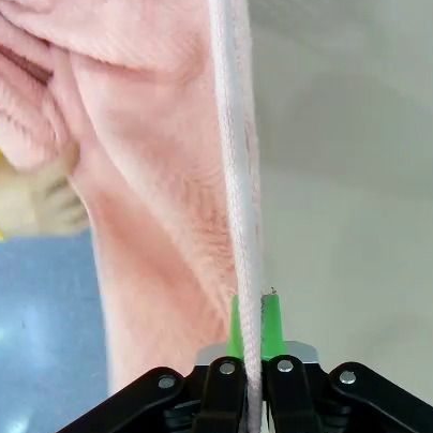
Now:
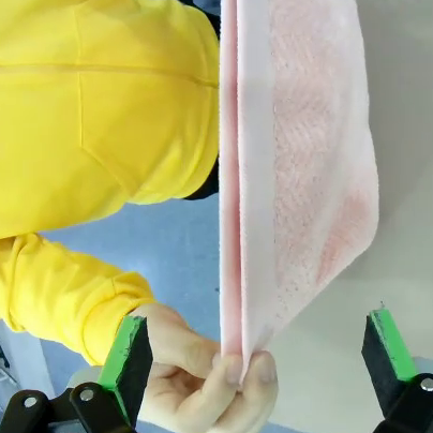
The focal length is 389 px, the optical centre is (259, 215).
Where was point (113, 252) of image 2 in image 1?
[2, 296]
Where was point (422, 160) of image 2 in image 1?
[324, 185]
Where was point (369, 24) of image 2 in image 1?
[263, 36]
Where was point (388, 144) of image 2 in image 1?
[284, 169]
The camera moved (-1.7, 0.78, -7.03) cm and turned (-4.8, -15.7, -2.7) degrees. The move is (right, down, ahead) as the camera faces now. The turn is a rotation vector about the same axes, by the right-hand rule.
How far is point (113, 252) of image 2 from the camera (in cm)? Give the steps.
In image 1: (2, 296)
Lens distortion: too large to triangulate
Depth by eye: about 222.8 cm
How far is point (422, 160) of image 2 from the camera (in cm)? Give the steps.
In image 1: (324, 185)
Lens distortion: too large to triangulate
Depth by eye: about 50.5 cm
